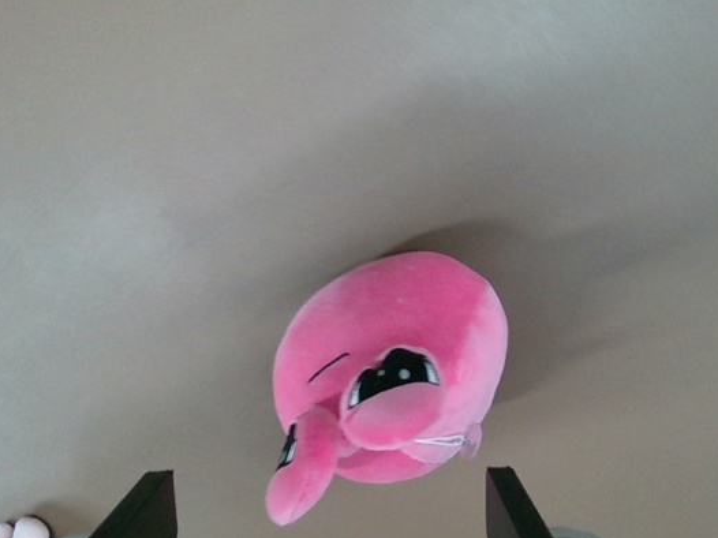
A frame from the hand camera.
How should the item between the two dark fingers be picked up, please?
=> Squeeze it gently around its rounded body, since it looks soft and could deform.
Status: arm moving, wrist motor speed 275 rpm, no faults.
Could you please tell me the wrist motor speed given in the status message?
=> 275 rpm
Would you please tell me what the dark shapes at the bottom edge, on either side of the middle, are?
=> Gripper fingers
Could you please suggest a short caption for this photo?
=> Pink plush toy on a plain surface
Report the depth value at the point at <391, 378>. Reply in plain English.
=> About 11.5 in.
